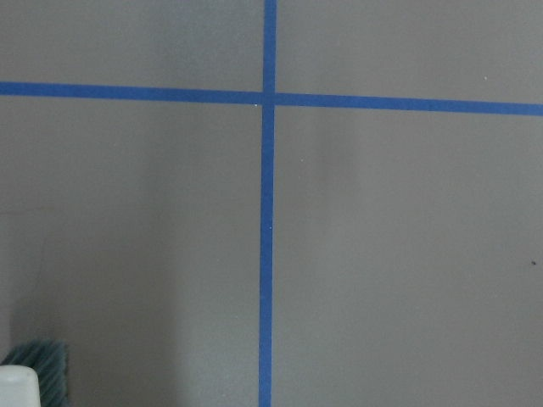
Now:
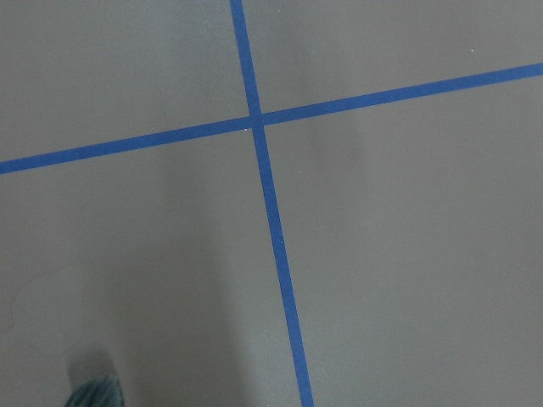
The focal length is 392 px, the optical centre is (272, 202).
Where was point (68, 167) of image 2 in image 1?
[56, 103]
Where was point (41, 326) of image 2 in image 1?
out of view
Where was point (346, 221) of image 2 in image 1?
[338, 218]
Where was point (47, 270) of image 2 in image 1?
[8, 210]
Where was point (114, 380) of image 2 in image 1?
[61, 343]
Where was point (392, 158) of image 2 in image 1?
[394, 165]
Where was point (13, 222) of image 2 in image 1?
out of view
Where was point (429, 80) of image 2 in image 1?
[442, 97]
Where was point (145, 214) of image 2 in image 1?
[131, 171]
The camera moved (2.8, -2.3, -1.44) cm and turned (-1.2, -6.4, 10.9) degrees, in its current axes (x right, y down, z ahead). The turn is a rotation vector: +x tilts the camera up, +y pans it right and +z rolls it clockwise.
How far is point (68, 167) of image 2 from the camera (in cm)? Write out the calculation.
Match in image 1: (56, 103)
Lens distortion: small
With the camera's turn undone = (56, 103) rotated by (1.2, 6.4, -10.9) degrees = (95, 137)
Parallax in y = 137 - 167 = -30 px
Pixels from centre = 137 - 202 = -65 px
Depth = (focal length · move down - pixels from centre · move ahead) / parallax = (392 · (-2.3) - (-65) · (-1.44)) / (-30) = (-901.6 - 93.6) / (-30) = -995.2 / (-30) = 33.2 cm
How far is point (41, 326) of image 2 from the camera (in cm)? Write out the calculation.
Match in image 1: out of view, so can't triangulate
Depth by eye ≈ 32.2 cm
